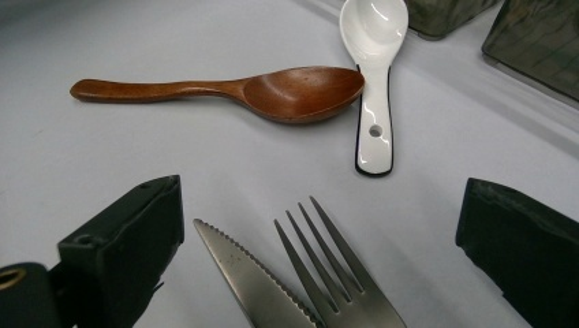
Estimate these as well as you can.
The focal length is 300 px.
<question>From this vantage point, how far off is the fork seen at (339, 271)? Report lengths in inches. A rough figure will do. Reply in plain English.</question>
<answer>From the lens, the fork seen at (339, 271) is about 4 in away.</answer>
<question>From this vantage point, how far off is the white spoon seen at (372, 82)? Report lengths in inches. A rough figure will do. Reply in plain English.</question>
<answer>From the lens, the white spoon seen at (372, 82) is about 6 in away.</answer>
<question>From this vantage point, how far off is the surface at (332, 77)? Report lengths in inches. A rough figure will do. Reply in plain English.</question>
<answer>From the lens, the surface at (332, 77) is about 6 in away.</answer>
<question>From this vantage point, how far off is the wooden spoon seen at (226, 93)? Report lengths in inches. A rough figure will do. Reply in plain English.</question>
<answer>From the lens, the wooden spoon seen at (226, 93) is about 7 in away.</answer>
